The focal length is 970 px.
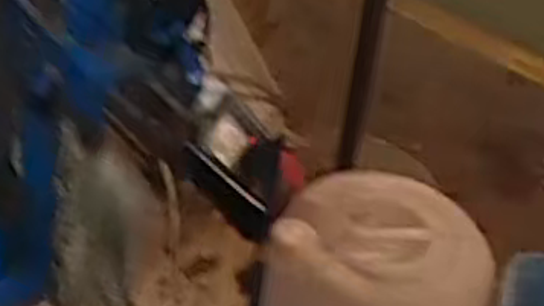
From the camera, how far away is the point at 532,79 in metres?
2.034

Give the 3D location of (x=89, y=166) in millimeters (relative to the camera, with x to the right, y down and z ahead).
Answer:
(-165, 12, 866)

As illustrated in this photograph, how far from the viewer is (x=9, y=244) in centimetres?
95.2

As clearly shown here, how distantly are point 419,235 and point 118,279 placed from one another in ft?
1.904

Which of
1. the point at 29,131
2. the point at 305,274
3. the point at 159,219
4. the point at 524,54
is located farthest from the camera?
the point at 524,54

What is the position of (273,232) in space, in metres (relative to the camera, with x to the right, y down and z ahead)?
(0.002, 0.111, 1.356)

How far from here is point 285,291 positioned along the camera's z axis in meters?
1.294

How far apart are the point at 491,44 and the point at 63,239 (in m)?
1.290

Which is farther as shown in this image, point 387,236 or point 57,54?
point 387,236

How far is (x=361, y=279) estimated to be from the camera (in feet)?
4.368

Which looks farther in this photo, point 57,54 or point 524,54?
point 524,54

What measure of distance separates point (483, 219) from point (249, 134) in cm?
119.8

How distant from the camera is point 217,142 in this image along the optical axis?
3.168 feet

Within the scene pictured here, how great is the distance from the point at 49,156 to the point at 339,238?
23.92 inches

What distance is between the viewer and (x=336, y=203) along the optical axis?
1385 mm

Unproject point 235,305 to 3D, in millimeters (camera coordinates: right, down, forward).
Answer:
(-45, 188, 1191)

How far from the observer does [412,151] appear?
203.5 centimetres

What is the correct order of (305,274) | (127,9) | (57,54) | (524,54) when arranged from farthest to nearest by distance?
1. (524,54)
2. (305,274)
3. (57,54)
4. (127,9)

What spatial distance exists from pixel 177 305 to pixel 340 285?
32.0cm

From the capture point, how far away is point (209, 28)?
914 mm

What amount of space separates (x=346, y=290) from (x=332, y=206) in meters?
0.128

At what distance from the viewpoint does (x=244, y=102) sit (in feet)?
3.096

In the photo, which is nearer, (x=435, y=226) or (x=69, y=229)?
(x=69, y=229)
